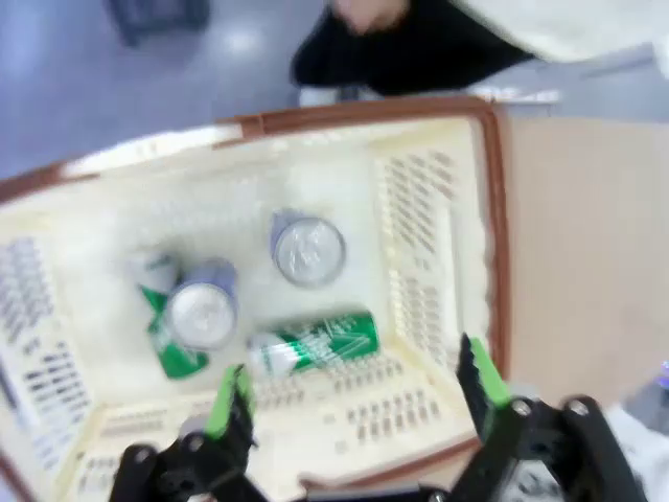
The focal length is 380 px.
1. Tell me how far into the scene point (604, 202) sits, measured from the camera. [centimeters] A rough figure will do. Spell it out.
fifty centimetres
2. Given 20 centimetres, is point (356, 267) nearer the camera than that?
nope
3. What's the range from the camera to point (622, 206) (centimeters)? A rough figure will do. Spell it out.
fifty-one centimetres
